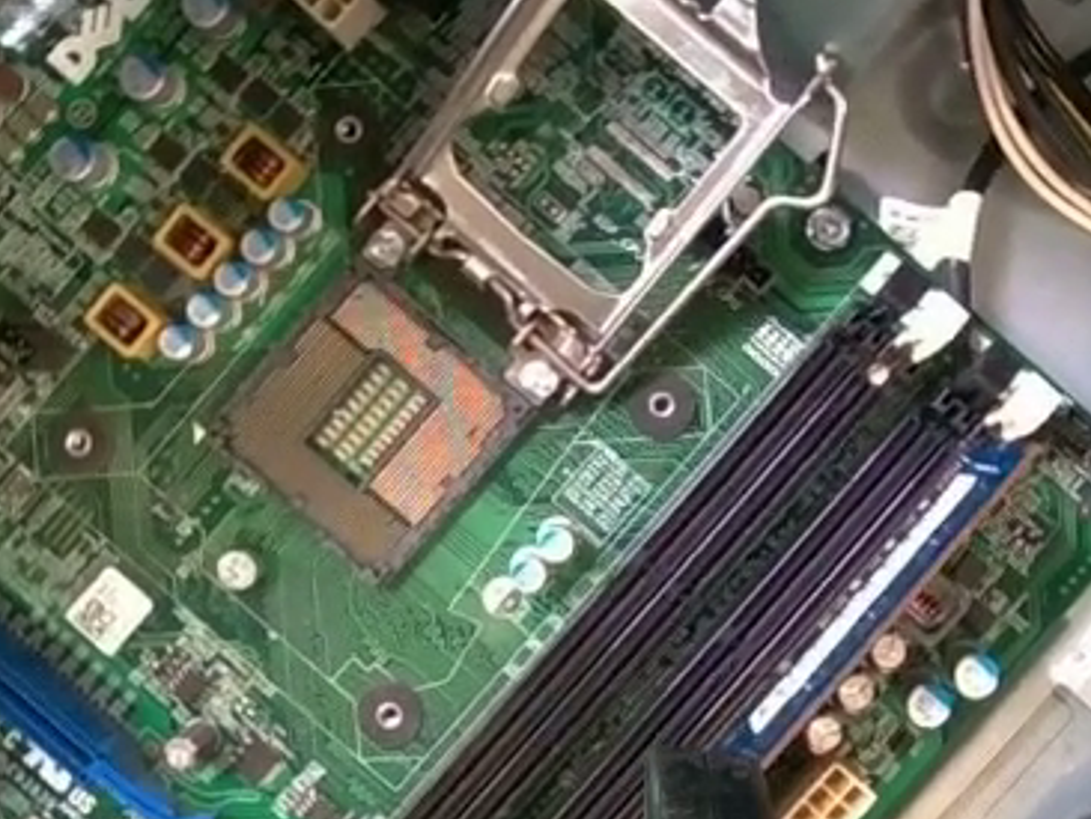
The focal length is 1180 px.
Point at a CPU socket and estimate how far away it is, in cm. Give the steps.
Location: (368, 415)
Endpoints: (287, 347), (457, 501)
Apparent size = √((457 - 287)² + (501 - 347)²) = 229 px
True size ≈ 4.1 cm
Distance from the camera = focal length × true size / apparent size = 1180 × 4.1 / 229 = 21.1 cm
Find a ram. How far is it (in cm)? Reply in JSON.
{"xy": [889, 591], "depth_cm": 18.5}
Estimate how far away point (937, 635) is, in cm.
20.7
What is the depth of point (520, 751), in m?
0.21
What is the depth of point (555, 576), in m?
0.21
